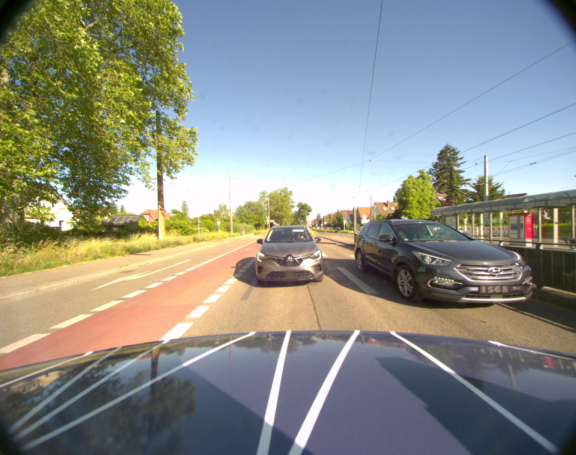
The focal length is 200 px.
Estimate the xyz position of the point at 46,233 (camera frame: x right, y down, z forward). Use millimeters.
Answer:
(-12218, 191, 10180)

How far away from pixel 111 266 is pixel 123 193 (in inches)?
265

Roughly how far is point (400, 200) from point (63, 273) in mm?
46956

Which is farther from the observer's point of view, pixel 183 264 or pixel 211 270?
pixel 183 264

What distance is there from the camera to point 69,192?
12.9 metres

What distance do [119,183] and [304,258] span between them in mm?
13694

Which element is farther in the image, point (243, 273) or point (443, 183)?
point (443, 183)

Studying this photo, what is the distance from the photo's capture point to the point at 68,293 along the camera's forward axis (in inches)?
223

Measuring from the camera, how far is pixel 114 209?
12659mm

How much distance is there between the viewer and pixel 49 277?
7.00 m

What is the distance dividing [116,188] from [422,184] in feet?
156

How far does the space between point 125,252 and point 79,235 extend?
53.8ft

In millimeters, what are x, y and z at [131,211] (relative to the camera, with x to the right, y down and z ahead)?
(-52562, -5951, 67268)

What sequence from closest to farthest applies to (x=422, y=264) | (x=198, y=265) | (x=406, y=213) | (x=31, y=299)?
(x=422, y=264) → (x=31, y=299) → (x=198, y=265) → (x=406, y=213)

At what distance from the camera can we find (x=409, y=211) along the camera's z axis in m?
39.0

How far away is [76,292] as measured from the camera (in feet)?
18.9

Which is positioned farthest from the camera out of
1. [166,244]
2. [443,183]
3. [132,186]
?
[443,183]

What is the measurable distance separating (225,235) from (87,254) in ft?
62.3

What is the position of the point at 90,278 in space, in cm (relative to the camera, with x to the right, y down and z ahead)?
(-689, 168, 703)

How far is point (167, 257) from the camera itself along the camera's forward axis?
11386 millimetres

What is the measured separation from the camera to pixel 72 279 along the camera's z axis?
682 cm

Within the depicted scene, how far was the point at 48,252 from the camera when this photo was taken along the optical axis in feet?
26.8
